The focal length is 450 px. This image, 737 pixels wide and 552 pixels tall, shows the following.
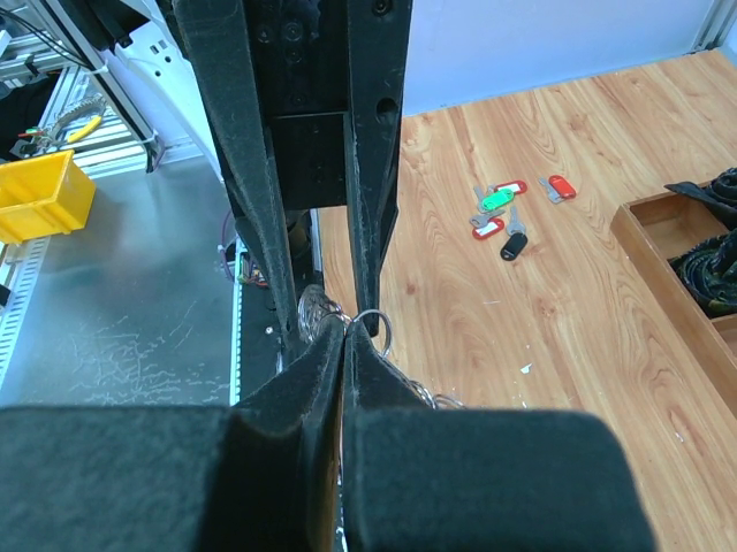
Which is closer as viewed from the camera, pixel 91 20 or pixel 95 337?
pixel 91 20

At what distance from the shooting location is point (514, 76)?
2.652ft

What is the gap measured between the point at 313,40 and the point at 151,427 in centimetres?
15.3

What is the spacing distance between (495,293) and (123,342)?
0.512 metres

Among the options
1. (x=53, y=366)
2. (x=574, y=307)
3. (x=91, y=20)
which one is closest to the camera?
(x=91, y=20)

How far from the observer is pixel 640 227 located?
1.763 ft

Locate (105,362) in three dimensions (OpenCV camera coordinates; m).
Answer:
(-0.356, 0.123, 0.609)

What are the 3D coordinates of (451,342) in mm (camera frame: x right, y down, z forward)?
(107, 85, 549)

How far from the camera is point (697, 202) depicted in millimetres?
548

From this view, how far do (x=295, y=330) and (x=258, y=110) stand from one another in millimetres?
77

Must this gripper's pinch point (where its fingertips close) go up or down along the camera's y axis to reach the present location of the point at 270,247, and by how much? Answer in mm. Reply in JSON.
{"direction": "up", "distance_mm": 28}

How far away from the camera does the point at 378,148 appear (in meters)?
0.158

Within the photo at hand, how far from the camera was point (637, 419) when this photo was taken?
0.469m

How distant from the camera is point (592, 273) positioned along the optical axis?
1.867ft

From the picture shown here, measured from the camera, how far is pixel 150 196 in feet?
2.551

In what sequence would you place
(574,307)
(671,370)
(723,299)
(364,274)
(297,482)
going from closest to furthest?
1. (297,482)
2. (364,274)
3. (723,299)
4. (671,370)
5. (574,307)

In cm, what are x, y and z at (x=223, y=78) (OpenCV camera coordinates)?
(-4.6, -6.4, 14.6)

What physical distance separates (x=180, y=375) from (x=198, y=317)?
8.4 centimetres

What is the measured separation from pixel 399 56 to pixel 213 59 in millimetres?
61

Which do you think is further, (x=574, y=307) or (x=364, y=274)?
(x=574, y=307)

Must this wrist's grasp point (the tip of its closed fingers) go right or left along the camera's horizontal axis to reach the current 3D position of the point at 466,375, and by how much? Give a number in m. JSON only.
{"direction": "right", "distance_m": 0.126}

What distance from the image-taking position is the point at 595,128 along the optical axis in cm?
70.0

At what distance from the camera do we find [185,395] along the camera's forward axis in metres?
0.565

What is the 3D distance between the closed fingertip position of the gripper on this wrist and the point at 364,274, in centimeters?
2.3

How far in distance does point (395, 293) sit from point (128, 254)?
0.436 m

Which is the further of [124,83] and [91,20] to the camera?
[124,83]

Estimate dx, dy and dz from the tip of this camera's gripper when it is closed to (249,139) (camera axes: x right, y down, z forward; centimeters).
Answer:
(-3.3, -6.5, 0.3)
